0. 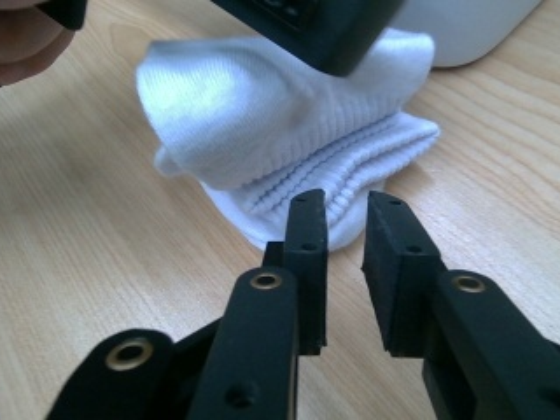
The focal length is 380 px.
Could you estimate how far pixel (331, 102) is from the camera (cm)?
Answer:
12.5
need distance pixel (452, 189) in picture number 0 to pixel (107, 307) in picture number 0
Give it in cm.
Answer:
14.1
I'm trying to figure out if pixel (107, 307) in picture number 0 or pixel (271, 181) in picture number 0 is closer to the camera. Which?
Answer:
pixel (271, 181) in picture number 0
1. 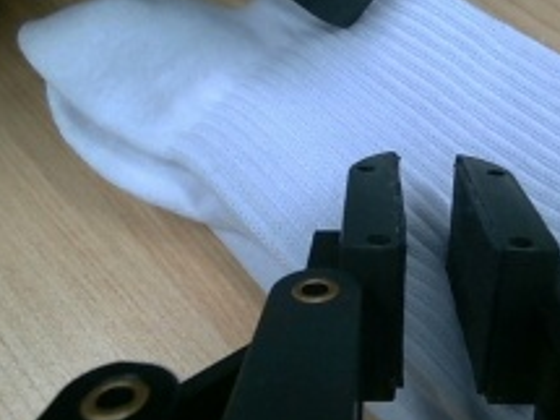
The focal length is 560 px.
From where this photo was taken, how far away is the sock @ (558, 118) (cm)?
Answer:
11.0
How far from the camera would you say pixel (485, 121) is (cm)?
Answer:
11.4
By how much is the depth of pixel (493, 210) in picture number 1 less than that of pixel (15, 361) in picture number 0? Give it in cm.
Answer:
7.2
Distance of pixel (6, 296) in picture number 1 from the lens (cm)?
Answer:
12.9
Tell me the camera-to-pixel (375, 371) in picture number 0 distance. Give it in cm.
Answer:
11.8
